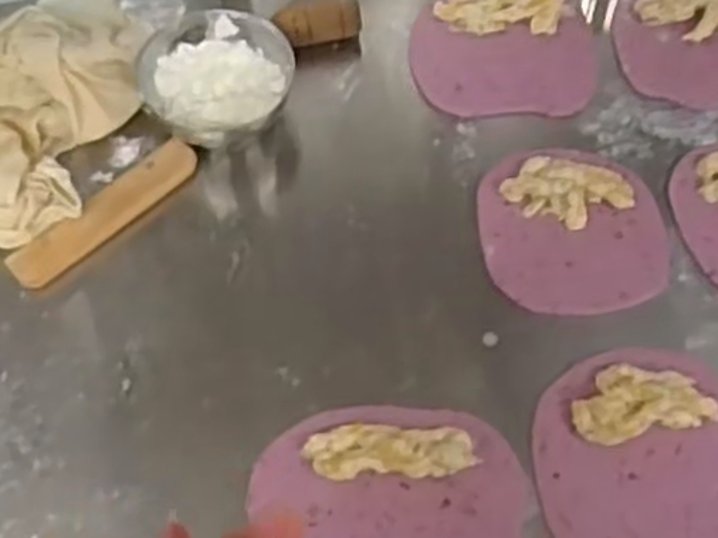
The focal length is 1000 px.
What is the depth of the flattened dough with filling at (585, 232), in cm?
69.9
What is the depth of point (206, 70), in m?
0.71
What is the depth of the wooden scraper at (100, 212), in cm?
70.7
